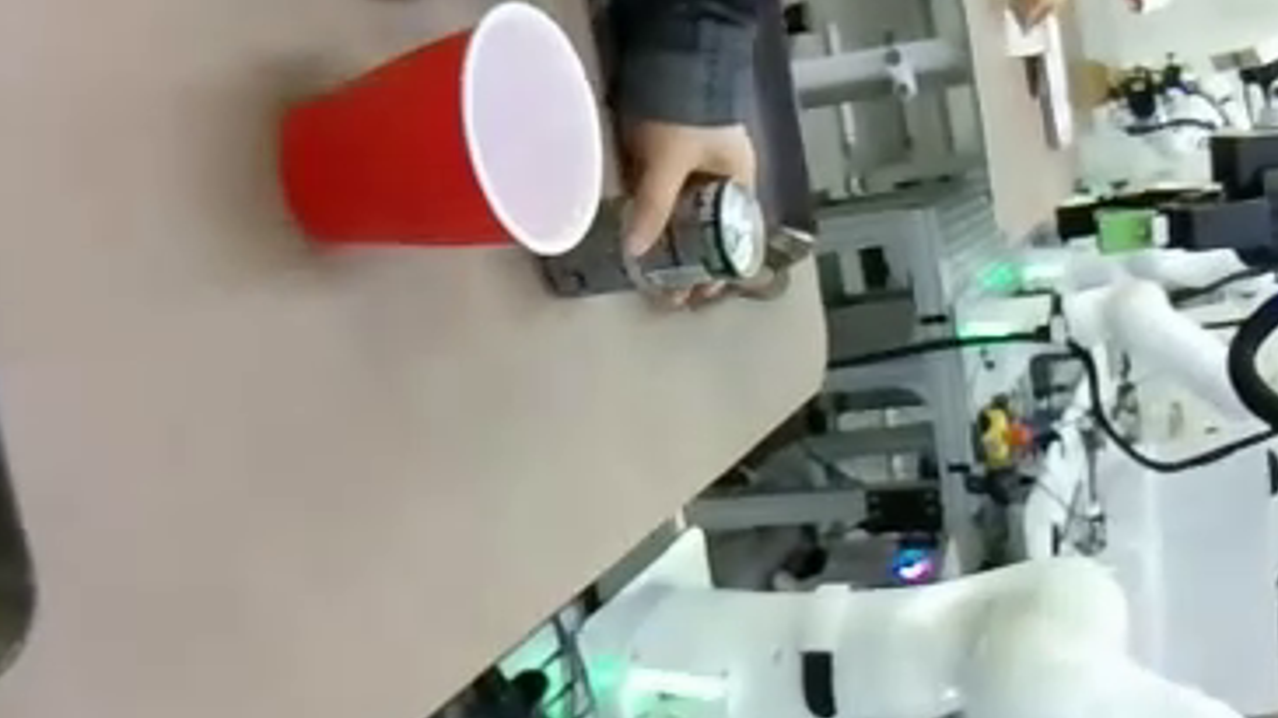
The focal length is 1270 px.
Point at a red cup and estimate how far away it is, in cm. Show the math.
Location: (467, 141)
Edges: (441, 40), (441, 243)
Span in the image = 243 − 40 = 203 px
True span ≈ 8.7 cm
Depth = focal length × true span / span in the image = 1270 × 8.7 / 203 = 54.4 cm
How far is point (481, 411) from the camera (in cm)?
75.2
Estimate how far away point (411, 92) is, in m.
0.513
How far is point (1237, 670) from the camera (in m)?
2.071
